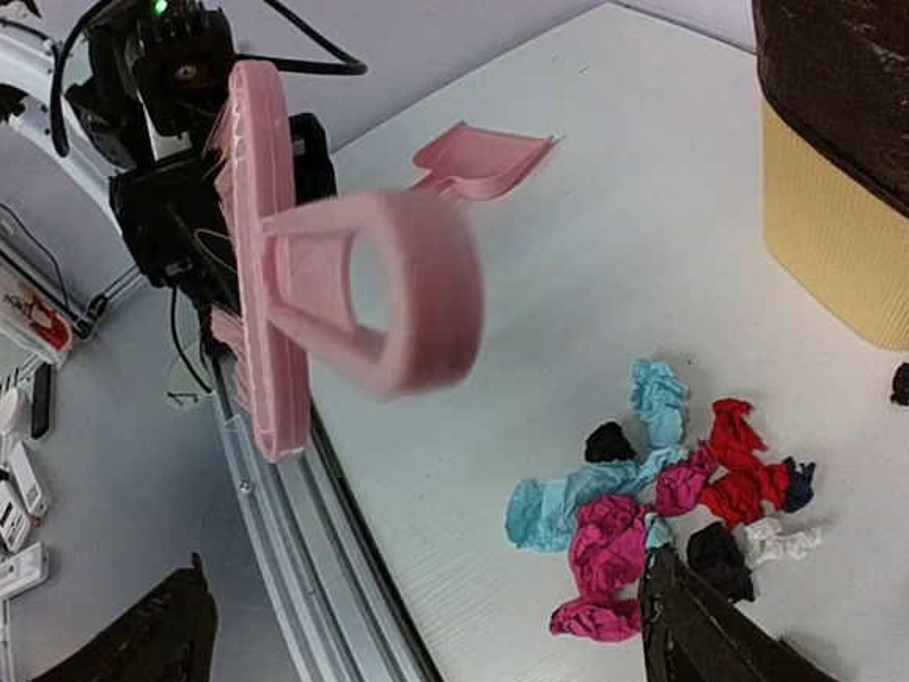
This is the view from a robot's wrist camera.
Measured at the fingertips, my distance to the black scrap near (607, 445) is 0.293 metres.
